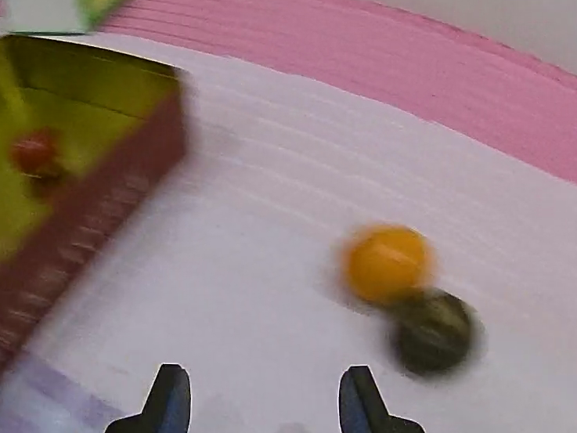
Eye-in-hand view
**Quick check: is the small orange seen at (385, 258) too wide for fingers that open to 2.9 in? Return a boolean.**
false

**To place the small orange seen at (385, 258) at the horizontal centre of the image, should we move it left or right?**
left

